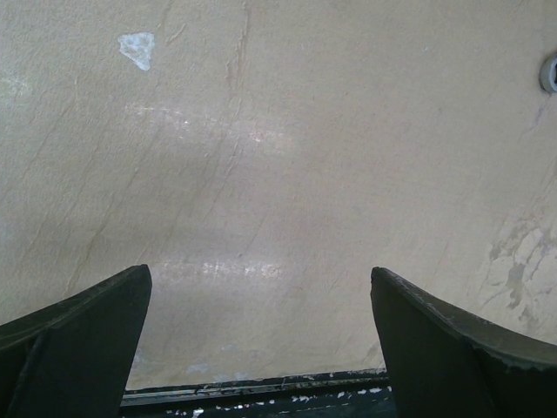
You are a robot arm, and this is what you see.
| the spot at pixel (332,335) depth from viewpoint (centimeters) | 26.9 |
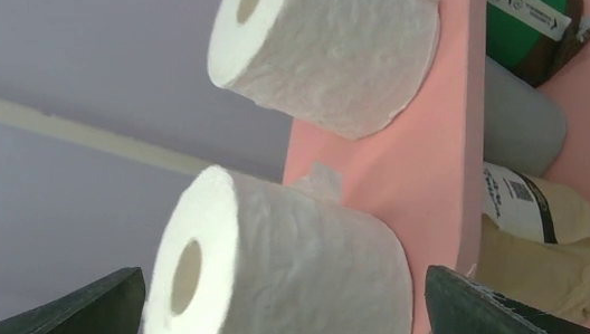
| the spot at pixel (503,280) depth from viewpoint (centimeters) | 29.1 |
